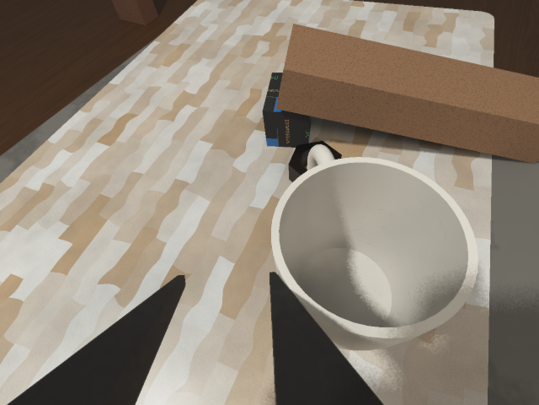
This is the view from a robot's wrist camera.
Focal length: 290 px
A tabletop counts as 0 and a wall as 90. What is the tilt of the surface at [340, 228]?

82 degrees

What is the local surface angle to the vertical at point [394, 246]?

7 degrees

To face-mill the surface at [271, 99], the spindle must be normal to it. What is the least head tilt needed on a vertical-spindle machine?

0 degrees

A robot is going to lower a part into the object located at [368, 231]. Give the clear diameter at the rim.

7.6 cm

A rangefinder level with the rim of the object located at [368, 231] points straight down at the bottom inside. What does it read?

8.5 cm

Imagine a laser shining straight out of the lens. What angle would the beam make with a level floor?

57 degrees

